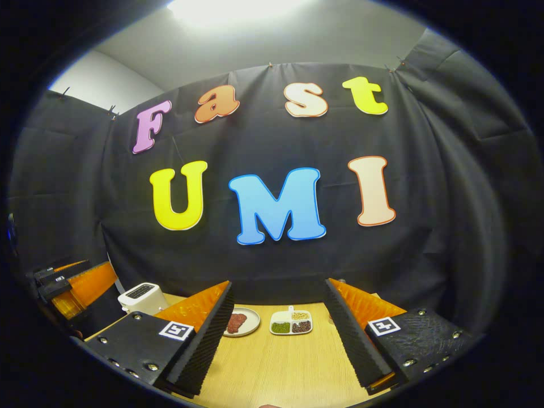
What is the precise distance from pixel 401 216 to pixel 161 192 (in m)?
1.05

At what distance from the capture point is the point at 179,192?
0.77 metres

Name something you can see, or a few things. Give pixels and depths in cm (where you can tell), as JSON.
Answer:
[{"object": "white toaster", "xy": [140, 296], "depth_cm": 52.9}, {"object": "wooden table", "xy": [279, 369]}]

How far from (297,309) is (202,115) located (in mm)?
1078

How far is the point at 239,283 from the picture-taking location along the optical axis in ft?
2.33

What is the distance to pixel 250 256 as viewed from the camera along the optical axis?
70.2 centimetres

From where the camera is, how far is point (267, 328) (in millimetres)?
561

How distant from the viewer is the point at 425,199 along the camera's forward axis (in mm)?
589

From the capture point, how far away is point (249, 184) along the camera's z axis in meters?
0.69

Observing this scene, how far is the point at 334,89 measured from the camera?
0.65 m

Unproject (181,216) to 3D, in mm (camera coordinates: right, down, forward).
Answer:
(-402, 53, 759)

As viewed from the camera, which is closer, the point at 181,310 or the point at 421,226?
the point at 181,310

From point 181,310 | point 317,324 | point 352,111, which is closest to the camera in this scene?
point 181,310

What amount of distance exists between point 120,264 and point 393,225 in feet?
4.52

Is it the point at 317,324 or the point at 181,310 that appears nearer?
the point at 181,310

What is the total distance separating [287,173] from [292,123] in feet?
0.76

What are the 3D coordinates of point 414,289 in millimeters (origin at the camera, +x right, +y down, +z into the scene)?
(671, 427, 587)

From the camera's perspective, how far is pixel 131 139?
0.84m
